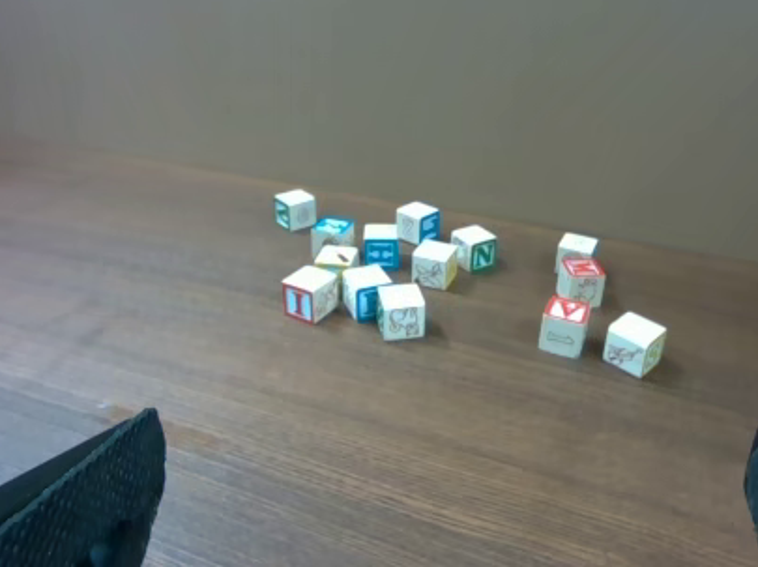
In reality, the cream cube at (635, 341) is 0.039 meters wide.
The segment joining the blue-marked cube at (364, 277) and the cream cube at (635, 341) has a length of 0.204 meters.
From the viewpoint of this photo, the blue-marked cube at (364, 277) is 0.467 meters away.
